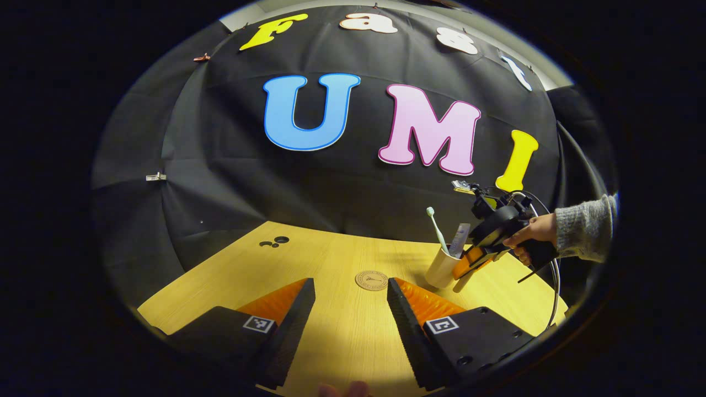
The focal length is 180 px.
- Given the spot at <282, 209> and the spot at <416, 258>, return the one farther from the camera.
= spot at <282, 209>
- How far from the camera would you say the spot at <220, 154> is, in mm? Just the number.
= 520
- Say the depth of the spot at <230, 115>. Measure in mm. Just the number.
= 472
